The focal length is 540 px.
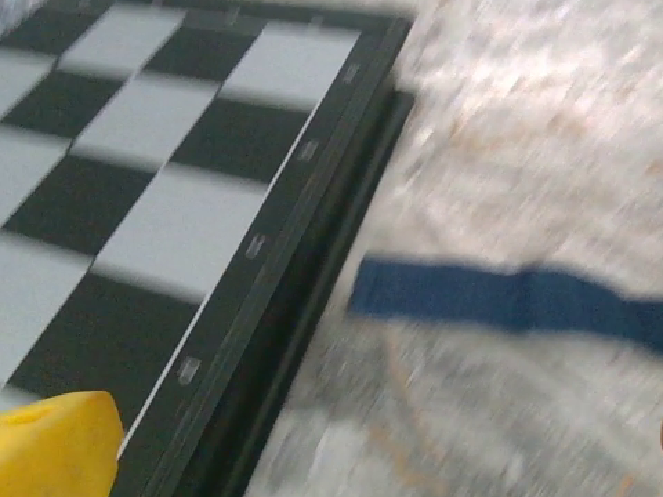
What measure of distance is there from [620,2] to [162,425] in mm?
282

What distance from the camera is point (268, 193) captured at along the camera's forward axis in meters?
0.172

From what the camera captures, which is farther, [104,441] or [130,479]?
[130,479]

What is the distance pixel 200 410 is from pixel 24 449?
0.063 metres

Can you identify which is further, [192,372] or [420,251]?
[420,251]

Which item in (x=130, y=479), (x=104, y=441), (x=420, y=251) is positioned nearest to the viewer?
(x=104, y=441)

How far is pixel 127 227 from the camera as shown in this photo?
0.171 metres

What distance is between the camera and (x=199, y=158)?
0.183 meters

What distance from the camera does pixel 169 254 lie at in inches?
6.43

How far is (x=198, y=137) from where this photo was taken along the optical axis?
0.188 m

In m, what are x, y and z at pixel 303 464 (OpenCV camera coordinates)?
(-0.008, 0.064, 0.165)

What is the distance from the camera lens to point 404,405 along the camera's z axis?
0.170m

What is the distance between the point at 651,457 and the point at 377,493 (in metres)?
0.078

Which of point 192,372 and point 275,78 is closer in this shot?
point 192,372

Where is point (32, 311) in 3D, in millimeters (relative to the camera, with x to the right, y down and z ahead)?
(-84, 17, 158)

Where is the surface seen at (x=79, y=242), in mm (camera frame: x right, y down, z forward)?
(-76, -2, 170)

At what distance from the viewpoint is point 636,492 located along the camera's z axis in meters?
0.146

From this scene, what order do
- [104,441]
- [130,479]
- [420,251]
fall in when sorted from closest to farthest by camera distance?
[104,441] < [130,479] < [420,251]

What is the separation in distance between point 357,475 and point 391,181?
11.0 cm

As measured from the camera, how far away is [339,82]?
0.198 metres

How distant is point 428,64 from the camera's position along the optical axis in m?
0.254

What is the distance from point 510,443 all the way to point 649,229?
0.094 m
